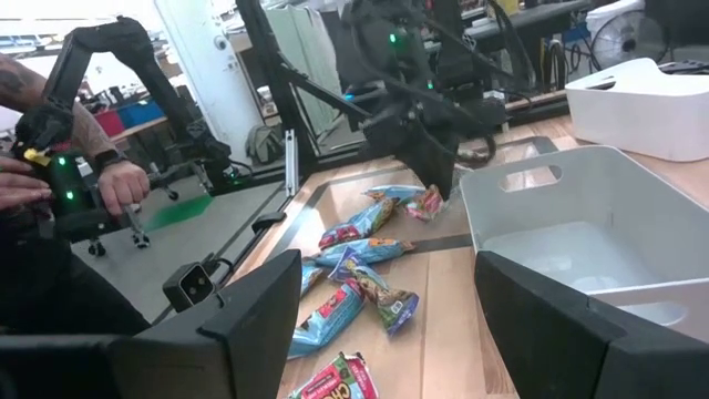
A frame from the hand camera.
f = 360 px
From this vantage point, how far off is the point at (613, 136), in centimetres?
The point at (613, 136) sits about 48.2 cm away.
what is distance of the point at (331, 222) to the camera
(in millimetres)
The camera is 553 mm from the point at (331, 222).
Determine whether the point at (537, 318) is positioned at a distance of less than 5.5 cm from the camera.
No
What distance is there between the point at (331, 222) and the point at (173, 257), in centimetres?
Approximately 243.2 cm.
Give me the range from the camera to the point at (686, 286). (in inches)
The depth is 7.0 in.
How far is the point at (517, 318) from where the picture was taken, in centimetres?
Estimated at 8.4 cm.
